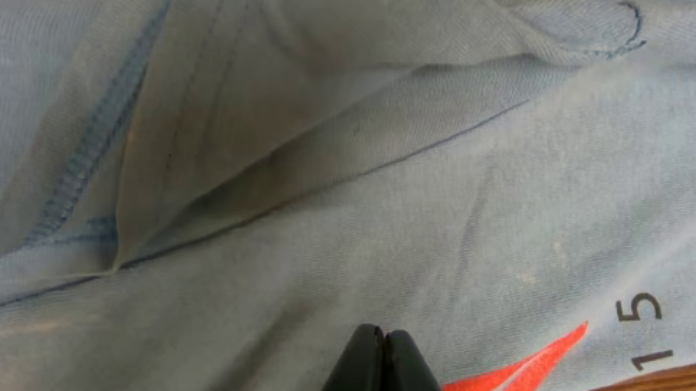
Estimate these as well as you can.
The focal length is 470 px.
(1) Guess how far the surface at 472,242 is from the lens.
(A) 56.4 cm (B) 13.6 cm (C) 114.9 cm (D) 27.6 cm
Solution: (B) 13.6 cm
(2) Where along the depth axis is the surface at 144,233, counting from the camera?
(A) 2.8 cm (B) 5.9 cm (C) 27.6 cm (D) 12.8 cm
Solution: (D) 12.8 cm
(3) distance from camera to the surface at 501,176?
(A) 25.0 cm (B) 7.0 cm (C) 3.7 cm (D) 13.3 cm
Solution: (D) 13.3 cm
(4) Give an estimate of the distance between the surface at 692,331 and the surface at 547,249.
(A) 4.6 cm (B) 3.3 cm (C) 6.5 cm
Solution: (C) 6.5 cm
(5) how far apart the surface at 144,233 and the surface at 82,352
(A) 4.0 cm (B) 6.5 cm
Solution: (A) 4.0 cm
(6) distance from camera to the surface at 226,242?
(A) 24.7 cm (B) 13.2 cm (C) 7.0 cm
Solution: (B) 13.2 cm
